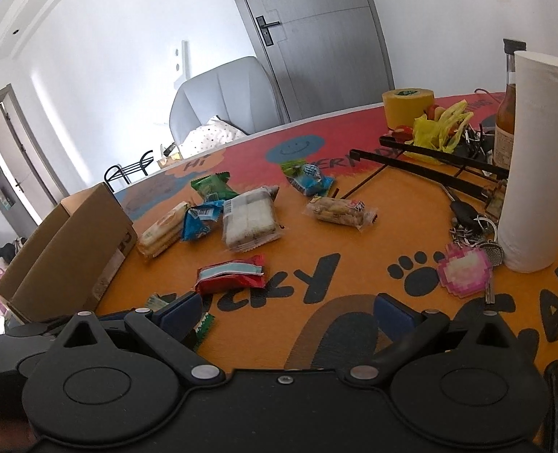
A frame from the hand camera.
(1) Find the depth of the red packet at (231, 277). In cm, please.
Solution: 21.6 cm.
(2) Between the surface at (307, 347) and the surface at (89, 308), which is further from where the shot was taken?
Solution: The surface at (89, 308).
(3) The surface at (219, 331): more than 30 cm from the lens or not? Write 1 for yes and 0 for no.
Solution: 0
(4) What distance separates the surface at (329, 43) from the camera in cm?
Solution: 149.7 cm.
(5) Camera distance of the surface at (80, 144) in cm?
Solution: 210.1 cm.
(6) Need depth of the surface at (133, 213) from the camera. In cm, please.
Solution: 45.1 cm.
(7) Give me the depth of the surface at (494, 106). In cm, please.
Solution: 33.6 cm.
